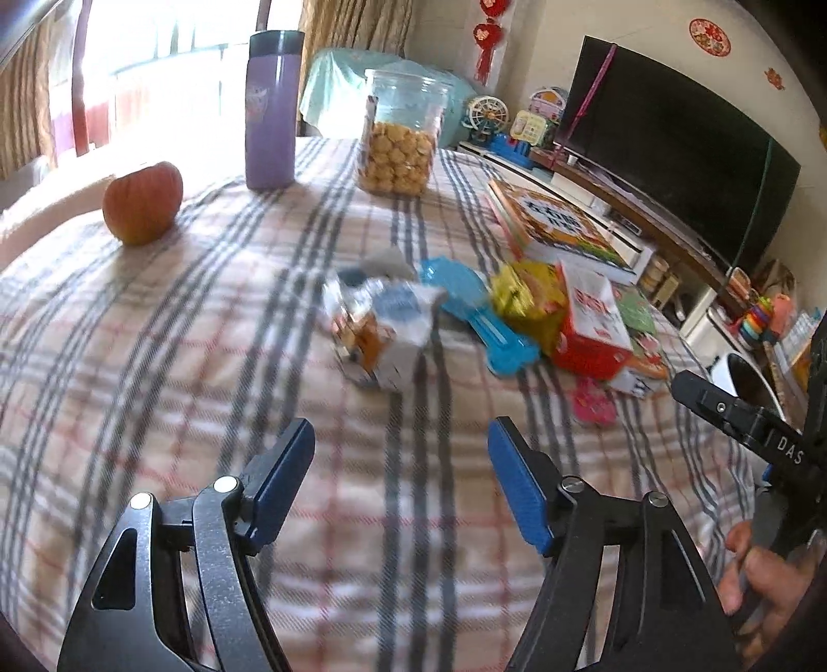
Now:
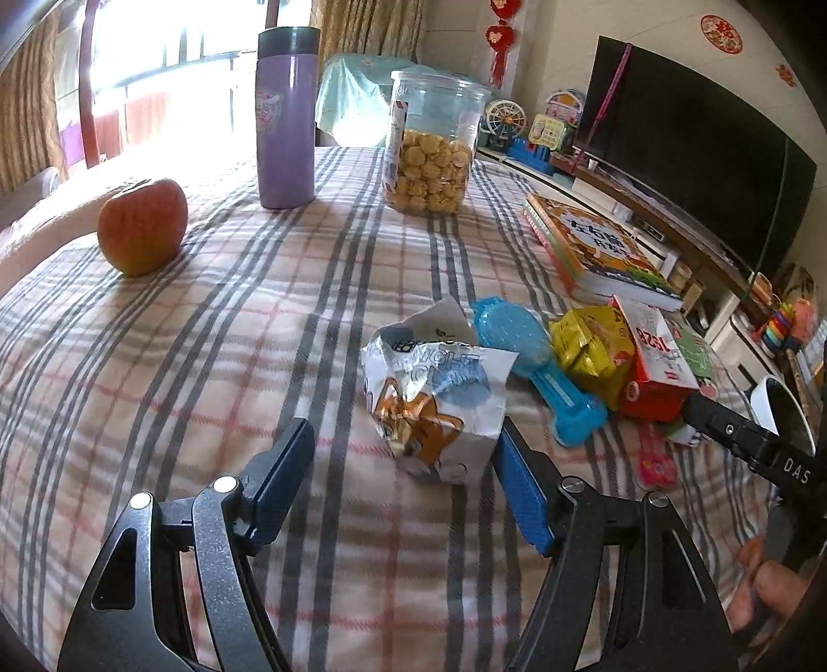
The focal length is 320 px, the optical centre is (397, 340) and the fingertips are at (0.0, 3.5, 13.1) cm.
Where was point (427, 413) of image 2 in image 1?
[368, 325]
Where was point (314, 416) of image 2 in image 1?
[280, 340]
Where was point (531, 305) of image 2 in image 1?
[478, 268]
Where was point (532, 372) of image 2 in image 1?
[470, 316]
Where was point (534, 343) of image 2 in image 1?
[472, 292]
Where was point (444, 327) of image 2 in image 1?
[390, 271]
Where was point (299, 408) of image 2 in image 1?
[270, 334]
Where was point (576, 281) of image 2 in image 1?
[524, 251]
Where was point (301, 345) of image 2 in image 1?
[275, 288]
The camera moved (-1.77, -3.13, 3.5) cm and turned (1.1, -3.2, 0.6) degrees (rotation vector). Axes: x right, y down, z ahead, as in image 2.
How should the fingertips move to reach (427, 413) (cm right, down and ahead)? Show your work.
Same point in image 1: (368, 325)
Lens distortion: small
Corrected for the turn = (368, 325) rotated by (-1.1, 3.2, -0.6) degrees = (386, 331)
Disparity in y = 331 - 413 = -82 px
Pixels from centre = 331 - 340 = -9 px
Depth = (focal length · move down - pixels from centre · move ahead) / disparity = (320 · (-3.13) - (-9) · 3.5) / (-82) = (-1001.6 - (-31.5)) / (-82) = -970.1 / (-82) = 11.8 cm
Right of the camera = (x - centre x) · depth / focal length = (427 - 397) · 11.8 / 320 = 1.1 cm
Down from the camera = (y - centre y) · depth / focal length = (413 - 340) · 11.8 / 320 = 2.7 cm
Offset = (right, down, depth) - fingertips = (1.1, 2.7, 11.8) - (0.0, 3.5, 13.1) = (1.1, -0.8, -1.3) cm
Between the fingers? maybe
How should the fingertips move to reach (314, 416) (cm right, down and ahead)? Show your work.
Same point in image 1: (280, 340)
Lens distortion: small
Corrected for the turn = (280, 340) rotated by (-1.1, 3.2, -0.6) degrees = (300, 347)
Disparity in y = 347 - 416 = -69 px
Pixels from centre = 347 - 340 = 7 px
Depth = (focal length · move down - pixels from centre · move ahead) / disparity = (320 · (-3.13) - 7 · 3.5) / (-69) = (-1001.6 - 24.5) / (-69) = -1026.1 / (-69) = 14.9 cm
Right of the camera ≈ -4.1 cm
Down from the camera ≈ 3.7 cm
Offset = (right, down, depth) - fingertips = (-4.1, 3.7, 14.9) - (0.0, 3.5, 13.1) = (-4.1, 0.2, 1.8) cm
Between the fingers? no
